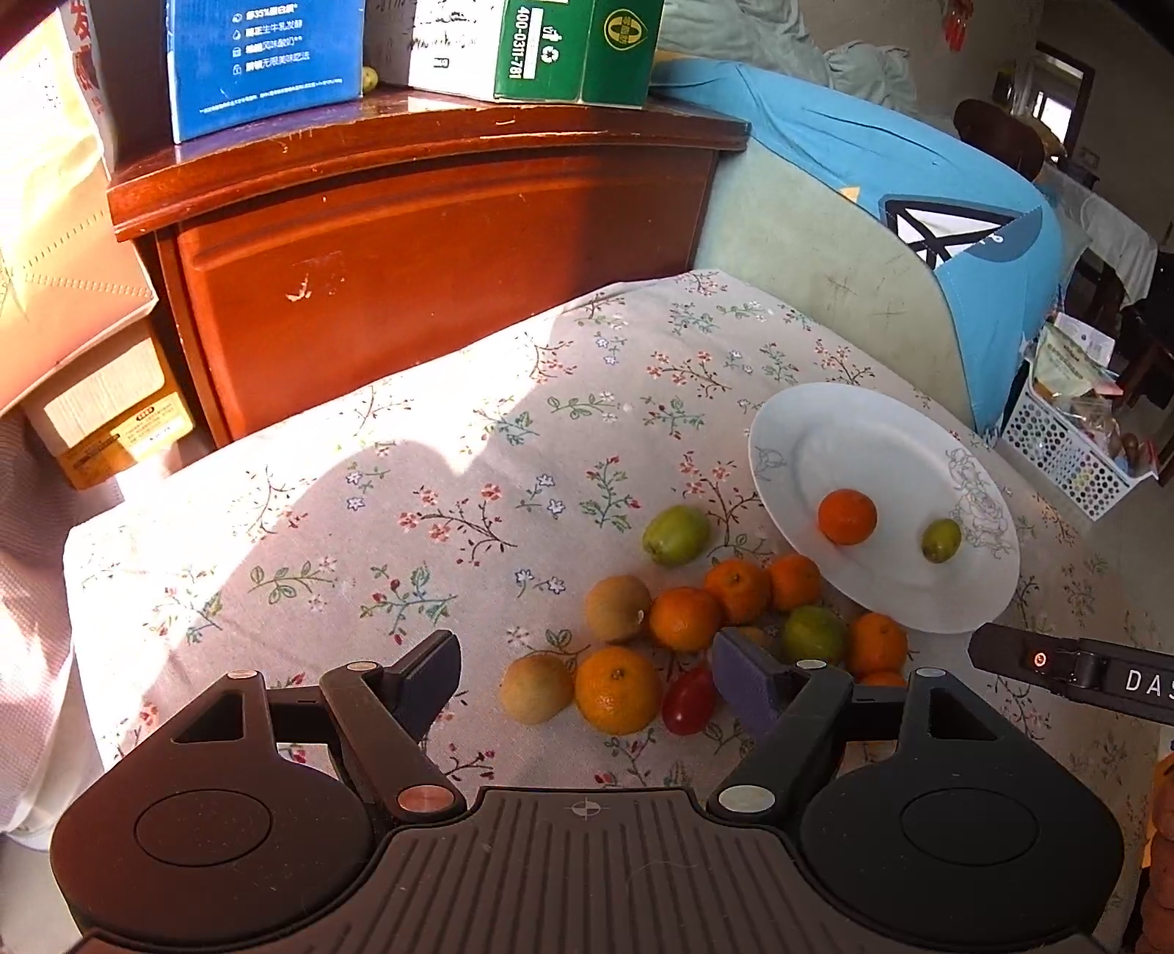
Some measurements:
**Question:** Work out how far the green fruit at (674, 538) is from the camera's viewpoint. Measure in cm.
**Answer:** 25.3 cm

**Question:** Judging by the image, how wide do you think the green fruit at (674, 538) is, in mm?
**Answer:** 34 mm

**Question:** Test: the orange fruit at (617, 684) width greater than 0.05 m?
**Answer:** No

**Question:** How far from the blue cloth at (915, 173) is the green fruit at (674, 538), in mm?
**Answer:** 357 mm

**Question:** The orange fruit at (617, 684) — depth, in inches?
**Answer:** 7.5 in

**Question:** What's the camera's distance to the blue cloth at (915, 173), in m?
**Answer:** 0.315 m

